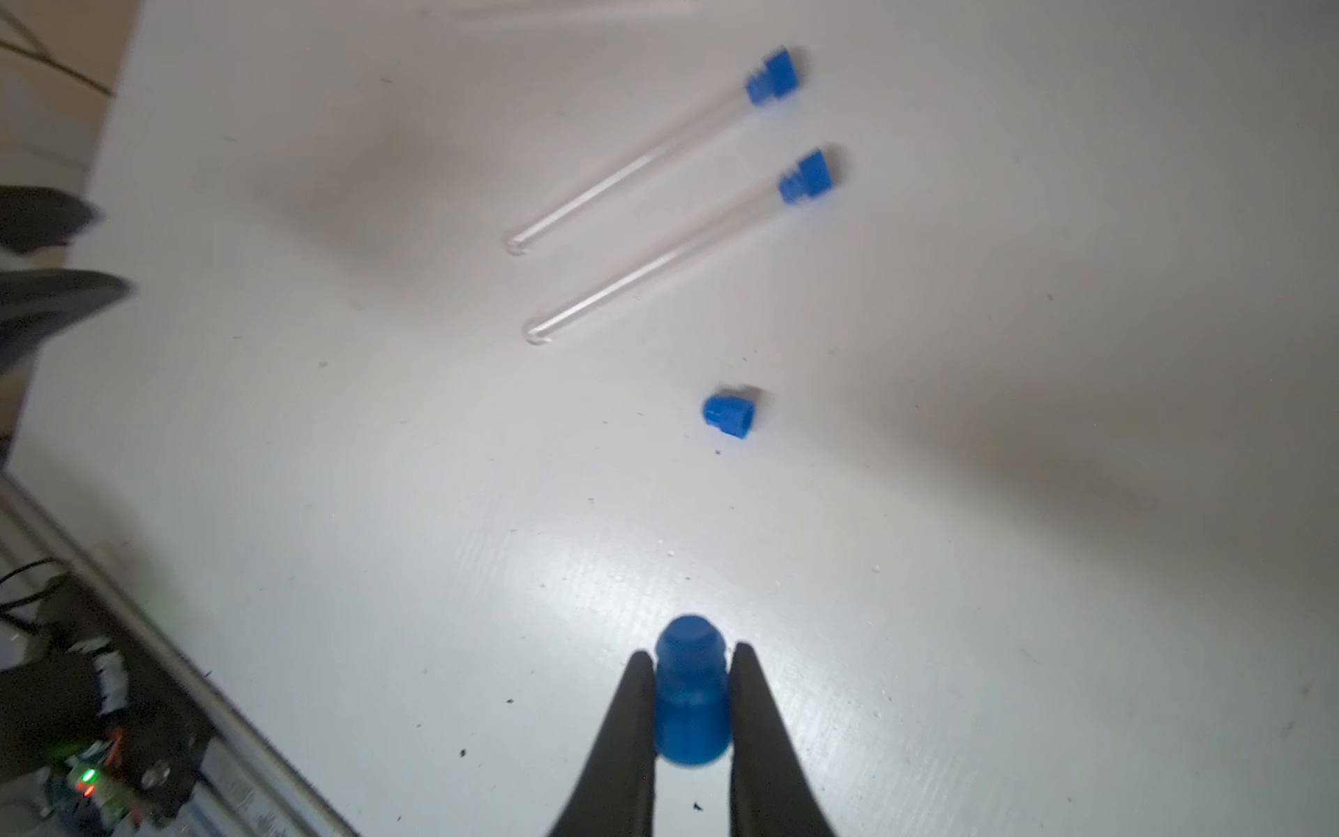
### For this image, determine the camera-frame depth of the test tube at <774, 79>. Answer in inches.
7.9 inches.

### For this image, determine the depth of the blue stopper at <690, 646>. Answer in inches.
3.4 inches.

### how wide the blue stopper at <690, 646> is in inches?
Roughly 0.5 inches.

